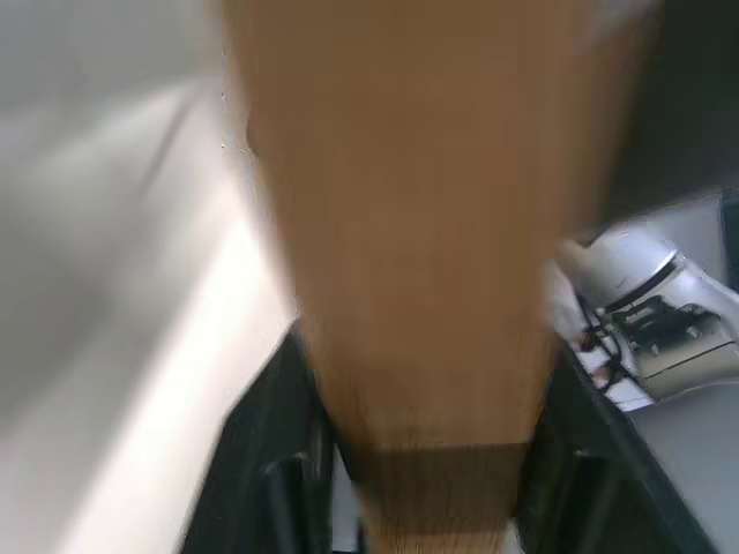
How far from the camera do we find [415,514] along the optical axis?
75 mm

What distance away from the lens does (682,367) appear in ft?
0.901

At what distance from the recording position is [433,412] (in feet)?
0.199

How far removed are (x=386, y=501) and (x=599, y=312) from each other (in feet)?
0.893

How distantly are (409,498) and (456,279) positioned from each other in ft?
0.132

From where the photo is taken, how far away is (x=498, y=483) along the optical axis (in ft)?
0.226

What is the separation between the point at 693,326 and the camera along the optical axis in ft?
0.898

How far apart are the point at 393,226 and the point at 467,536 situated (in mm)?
59

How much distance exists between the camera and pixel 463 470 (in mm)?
67

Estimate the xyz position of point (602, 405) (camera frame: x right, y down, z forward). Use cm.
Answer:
(3.3, 1.8, 6.3)

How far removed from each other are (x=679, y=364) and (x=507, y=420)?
27.6 cm

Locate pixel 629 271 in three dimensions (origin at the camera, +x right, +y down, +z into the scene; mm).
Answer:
(168, -5, 291)

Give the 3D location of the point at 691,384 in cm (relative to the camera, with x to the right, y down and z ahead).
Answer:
(19.7, 6.5, 27.5)

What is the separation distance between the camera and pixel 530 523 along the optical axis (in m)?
0.069

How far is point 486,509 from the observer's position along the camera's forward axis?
0.073 meters

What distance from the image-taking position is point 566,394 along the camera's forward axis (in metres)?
0.063

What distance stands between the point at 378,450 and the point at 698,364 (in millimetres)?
286
